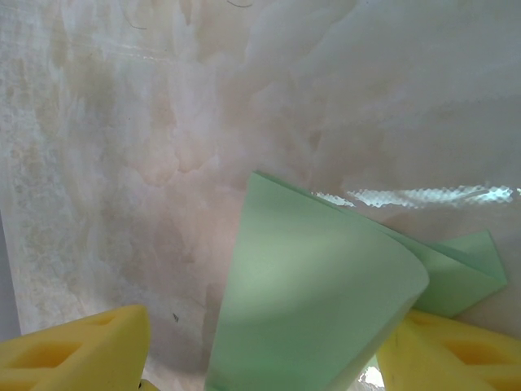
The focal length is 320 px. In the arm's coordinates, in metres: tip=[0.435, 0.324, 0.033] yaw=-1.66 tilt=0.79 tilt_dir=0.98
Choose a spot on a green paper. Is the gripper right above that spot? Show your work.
Green paper: at (464, 278)
Spot straight below the gripper: (306, 295)
Error right in the picture ≈ 0.047 m
Error up in the picture ≈ 0.017 m
Picture right, in the arm's axes = (cos(yaw), sin(yaw)) = (cos(-1.66), sin(-1.66)) = (-0.089, -0.996)
Picture up, in the arm's axes = (-sin(yaw), cos(yaw)) = (0.996, -0.089)
Move = error right × picture right + error up × picture up = 0.047 × (-0.089, -0.996) + 0.017 × (0.996, -0.089) = (0.013, -0.048) m
Goal = tip + move = (0.435, 0.324) + (0.013, -0.048) = (0.448, 0.276) m
Distance to move = √(0.013² + (-0.048)²) = 0.050 m
Lined up (within 0.02 m)? 0.050 ≥ 0.02, so no
